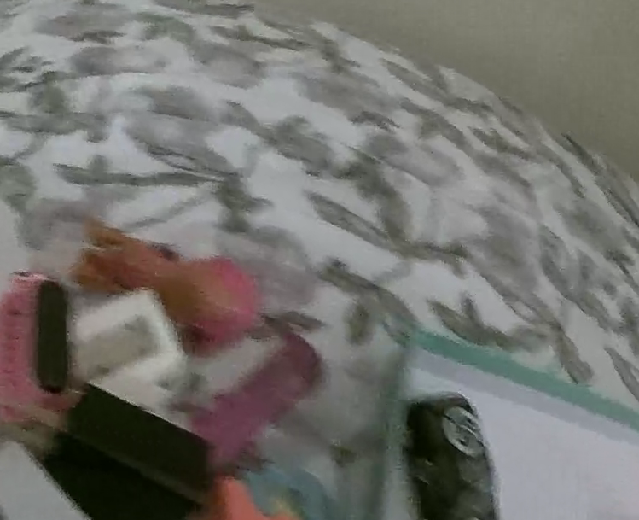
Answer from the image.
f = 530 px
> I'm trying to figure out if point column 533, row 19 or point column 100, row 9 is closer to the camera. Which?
The closer one is point column 100, row 9.
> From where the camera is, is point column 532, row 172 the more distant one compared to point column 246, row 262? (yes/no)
yes
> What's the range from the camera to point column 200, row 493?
It's 14.9 cm away.
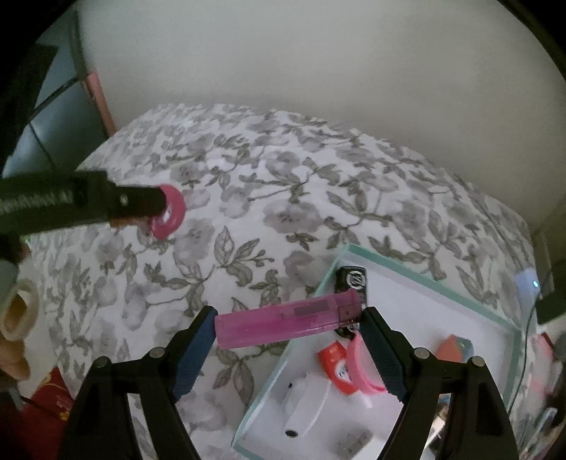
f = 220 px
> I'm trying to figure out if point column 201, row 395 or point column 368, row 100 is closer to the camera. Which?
The closer one is point column 201, row 395.
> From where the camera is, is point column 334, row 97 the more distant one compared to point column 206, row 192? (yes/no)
yes
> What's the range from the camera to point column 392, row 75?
It's 28.8 cm away.
